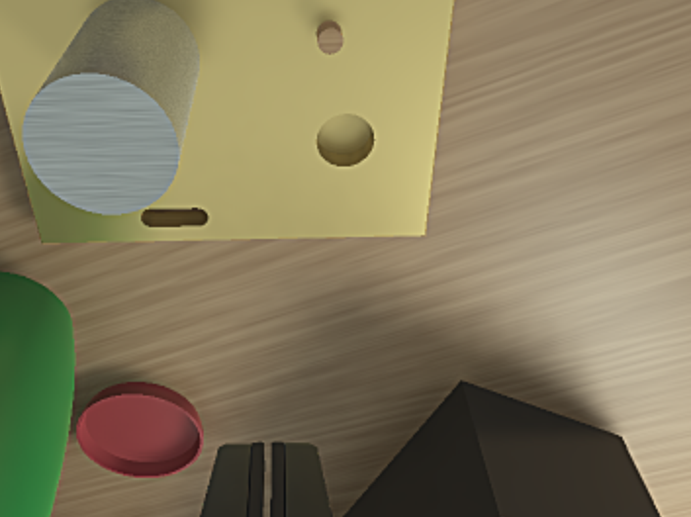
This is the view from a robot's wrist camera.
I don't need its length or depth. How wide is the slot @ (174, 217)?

roughly 0.7 cm

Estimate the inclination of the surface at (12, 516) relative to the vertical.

roughly 0 deg

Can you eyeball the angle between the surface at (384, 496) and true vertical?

roughly 0 deg

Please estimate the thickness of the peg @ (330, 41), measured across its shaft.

roughly 0.7 cm

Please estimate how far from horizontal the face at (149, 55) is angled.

roughly 90 deg

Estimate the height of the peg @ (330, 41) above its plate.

roughly 0.7 cm

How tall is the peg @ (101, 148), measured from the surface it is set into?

roughly 5.5 cm

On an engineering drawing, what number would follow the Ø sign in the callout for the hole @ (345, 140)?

roughly 1.8 cm

